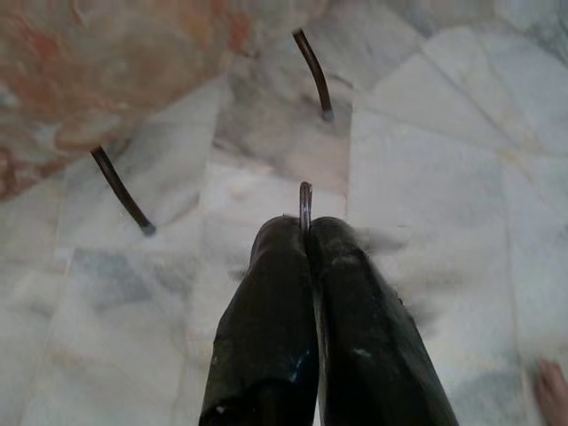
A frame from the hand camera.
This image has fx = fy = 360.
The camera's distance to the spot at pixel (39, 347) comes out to 69.7 cm.
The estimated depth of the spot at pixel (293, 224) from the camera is 8.7 cm.
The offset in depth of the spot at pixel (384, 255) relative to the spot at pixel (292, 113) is -13.0 cm.
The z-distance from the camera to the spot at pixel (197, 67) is 55.2 cm.
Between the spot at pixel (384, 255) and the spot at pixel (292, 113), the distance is 39.1 cm.
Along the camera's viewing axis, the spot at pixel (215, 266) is 73.1 cm out.
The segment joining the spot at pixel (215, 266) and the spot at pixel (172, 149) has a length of 30.2 cm.
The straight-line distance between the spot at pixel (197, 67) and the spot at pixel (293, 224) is 53.2 cm.
